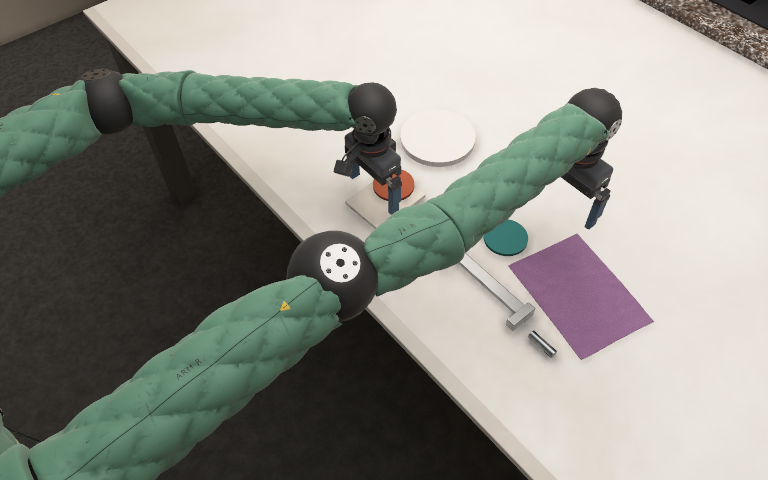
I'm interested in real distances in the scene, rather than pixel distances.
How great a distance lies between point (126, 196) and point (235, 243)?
459mm

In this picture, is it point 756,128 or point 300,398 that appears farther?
point 300,398

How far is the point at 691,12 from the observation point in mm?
1652

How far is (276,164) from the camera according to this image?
1.401 meters

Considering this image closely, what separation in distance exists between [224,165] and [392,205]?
1.319 m

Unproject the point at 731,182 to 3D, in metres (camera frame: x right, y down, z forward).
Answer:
(0.706, -0.117, 1.355)

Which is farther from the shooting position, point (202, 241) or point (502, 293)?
point (202, 241)

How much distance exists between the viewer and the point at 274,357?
0.766 m

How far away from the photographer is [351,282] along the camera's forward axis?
31.60 inches

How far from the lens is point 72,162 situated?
2432mm

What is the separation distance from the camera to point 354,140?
117.5cm

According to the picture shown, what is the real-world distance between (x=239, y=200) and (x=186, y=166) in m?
0.215

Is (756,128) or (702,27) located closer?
(756,128)

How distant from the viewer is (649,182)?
1358mm

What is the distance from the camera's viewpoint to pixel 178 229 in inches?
88.19

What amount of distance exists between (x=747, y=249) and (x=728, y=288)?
0.349ft

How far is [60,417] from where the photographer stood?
1.850 m

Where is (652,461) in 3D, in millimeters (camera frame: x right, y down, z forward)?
(411, 339, 1020)

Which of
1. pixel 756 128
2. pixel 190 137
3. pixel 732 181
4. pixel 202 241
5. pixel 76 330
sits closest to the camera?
pixel 732 181

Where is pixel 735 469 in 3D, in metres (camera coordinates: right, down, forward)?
(0.533, 0.348, 1.011)

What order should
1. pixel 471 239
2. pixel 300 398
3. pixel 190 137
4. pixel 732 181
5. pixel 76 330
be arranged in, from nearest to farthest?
pixel 471 239 < pixel 732 181 < pixel 300 398 < pixel 76 330 < pixel 190 137

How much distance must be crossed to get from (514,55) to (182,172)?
3.847 ft

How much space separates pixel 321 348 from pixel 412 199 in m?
0.791
